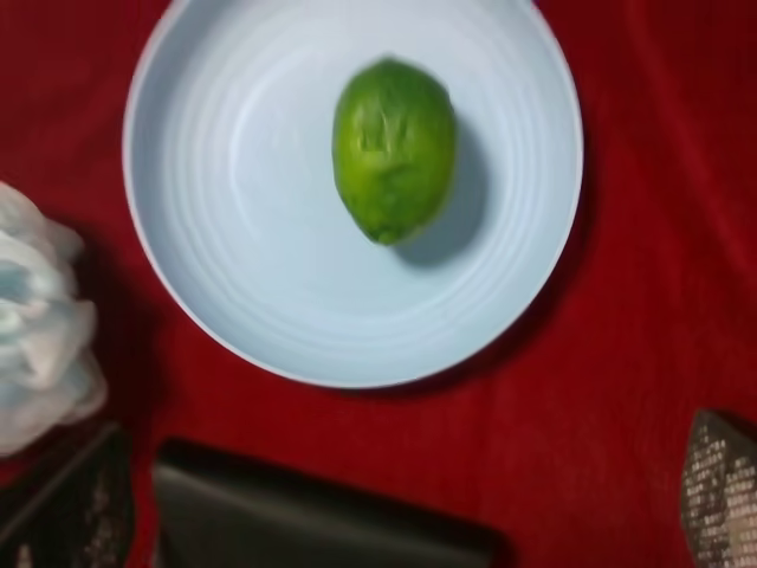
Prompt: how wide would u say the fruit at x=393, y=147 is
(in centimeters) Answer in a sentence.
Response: The span of the fruit at x=393, y=147 from edge to edge is 5.7 centimeters.

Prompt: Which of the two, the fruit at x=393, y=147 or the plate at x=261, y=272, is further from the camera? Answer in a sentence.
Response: Comparing the fruit at x=393, y=147 with the plate at x=261, y=272, the object at greater depth is the plate.

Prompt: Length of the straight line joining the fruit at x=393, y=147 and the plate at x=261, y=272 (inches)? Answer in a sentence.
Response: distance from the fruit at x=393, y=147 to the plate at x=261, y=272 is roughly 4.2 inches

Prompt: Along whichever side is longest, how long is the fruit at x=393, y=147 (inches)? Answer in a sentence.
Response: Taking its longest dimension, the fruit at x=393, y=147 measures about 3.4 inches.

